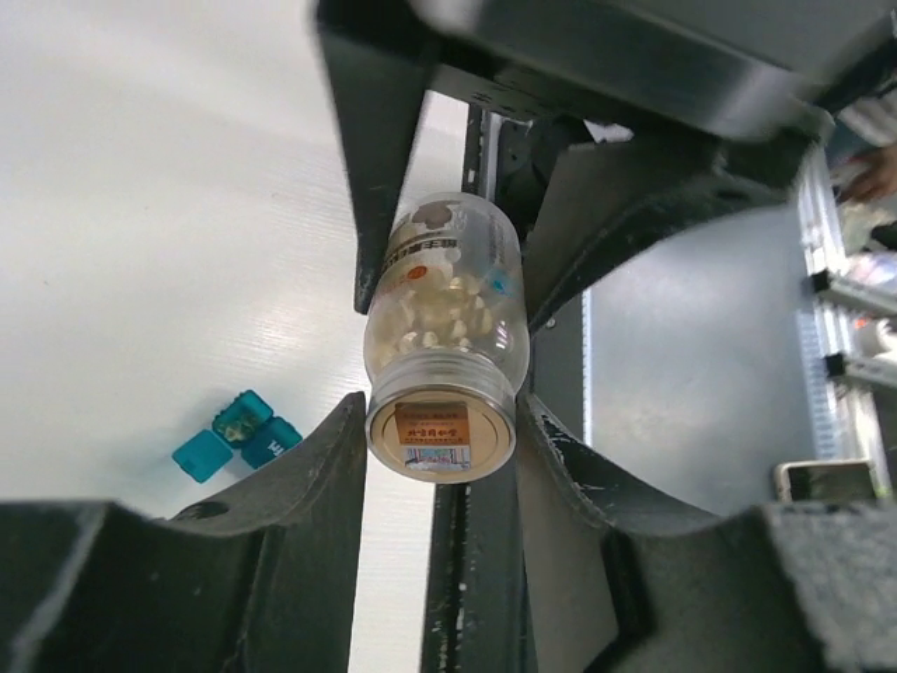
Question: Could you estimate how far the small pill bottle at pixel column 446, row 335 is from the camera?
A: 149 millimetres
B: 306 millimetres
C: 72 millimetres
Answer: A: 149 millimetres

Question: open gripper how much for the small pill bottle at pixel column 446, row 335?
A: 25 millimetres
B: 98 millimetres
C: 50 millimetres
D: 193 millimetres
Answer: C: 50 millimetres

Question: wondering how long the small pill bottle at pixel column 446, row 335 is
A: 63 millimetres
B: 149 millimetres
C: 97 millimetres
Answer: C: 97 millimetres

